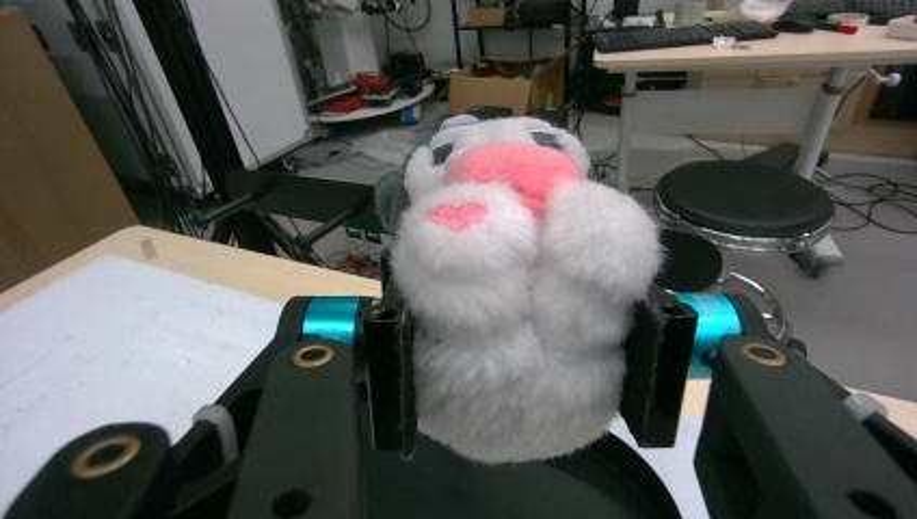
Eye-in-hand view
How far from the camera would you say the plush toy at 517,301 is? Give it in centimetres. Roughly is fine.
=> 8 cm.
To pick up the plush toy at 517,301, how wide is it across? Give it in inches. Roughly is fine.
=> 2 in.
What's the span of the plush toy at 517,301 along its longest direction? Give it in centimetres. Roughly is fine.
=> 7 cm.
